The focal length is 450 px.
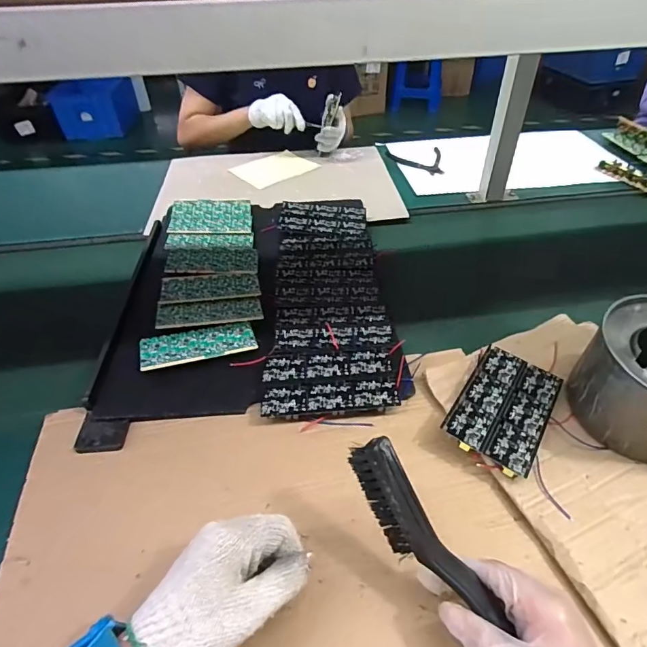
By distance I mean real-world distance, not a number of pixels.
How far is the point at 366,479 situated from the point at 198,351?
295 millimetres

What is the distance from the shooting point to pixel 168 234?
754 millimetres

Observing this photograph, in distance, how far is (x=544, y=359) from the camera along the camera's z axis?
1.803ft

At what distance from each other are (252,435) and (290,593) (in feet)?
0.625

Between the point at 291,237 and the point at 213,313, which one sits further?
the point at 291,237

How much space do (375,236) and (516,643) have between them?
632 mm

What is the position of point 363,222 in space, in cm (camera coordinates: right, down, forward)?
(7.2, -18.3, 80.2)

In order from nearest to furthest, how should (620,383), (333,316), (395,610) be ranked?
1. (395,610)
2. (620,383)
3. (333,316)

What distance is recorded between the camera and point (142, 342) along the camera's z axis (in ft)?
1.850

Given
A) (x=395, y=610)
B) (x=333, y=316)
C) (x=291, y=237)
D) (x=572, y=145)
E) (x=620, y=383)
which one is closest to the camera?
(x=395, y=610)

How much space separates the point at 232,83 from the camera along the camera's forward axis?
1100 mm

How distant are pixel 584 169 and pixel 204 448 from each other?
0.960m

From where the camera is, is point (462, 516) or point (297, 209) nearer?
point (462, 516)

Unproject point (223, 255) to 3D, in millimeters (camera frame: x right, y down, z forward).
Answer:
(-160, -109, 720)

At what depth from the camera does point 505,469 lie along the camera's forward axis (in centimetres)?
43.7

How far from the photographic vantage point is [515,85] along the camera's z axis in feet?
2.402

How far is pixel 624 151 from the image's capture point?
40.52 inches

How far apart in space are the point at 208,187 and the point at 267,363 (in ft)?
1.823

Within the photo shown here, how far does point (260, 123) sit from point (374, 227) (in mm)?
400

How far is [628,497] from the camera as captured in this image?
1.413 ft

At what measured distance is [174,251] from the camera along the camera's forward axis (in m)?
0.713

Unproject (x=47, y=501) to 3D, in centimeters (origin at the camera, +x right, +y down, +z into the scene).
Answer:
(-27.1, 17.6, 44.7)

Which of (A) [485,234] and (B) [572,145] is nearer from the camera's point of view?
(A) [485,234]
